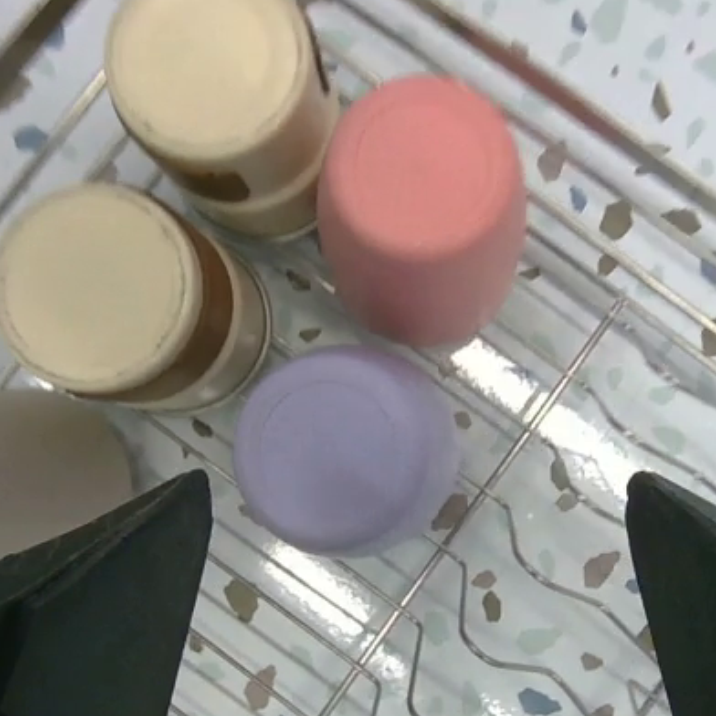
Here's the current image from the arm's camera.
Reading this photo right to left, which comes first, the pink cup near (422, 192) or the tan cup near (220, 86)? the pink cup
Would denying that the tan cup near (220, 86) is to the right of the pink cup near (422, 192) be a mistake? no
